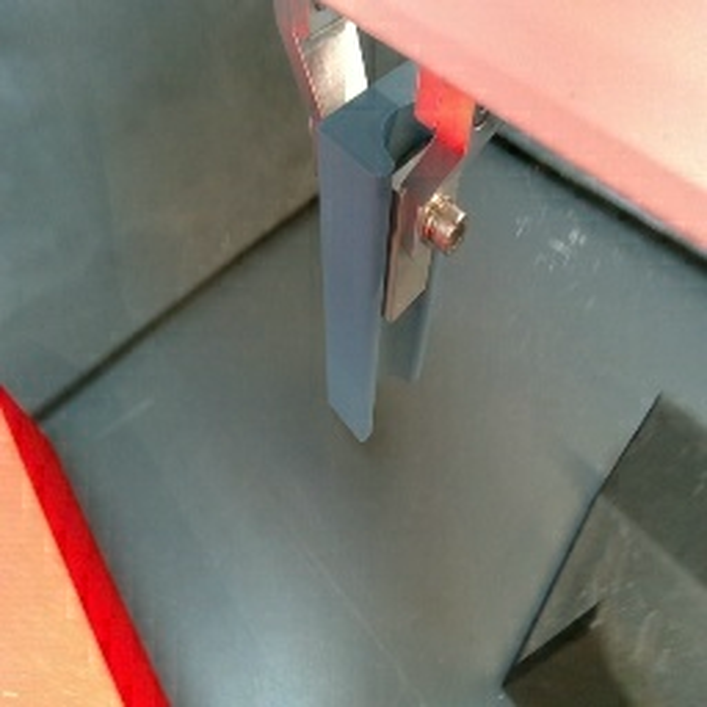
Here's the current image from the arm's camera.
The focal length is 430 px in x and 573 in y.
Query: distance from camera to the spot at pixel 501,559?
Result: Roughly 18.3 cm from the viewpoint.
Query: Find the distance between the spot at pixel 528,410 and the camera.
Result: The depth is 21.6 cm.
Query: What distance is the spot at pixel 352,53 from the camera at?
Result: Close to 11.2 cm.
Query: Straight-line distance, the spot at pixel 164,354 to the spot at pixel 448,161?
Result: Around 18.6 cm.
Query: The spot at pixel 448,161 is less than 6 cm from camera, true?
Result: Nope.
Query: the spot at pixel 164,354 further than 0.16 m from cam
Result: Yep.
